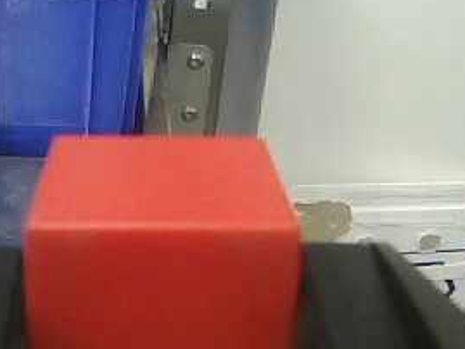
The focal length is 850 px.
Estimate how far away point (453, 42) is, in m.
0.810
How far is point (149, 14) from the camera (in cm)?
54.4
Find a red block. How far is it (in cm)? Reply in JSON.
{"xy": [165, 251], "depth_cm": 10.4}
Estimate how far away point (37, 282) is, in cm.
10.4
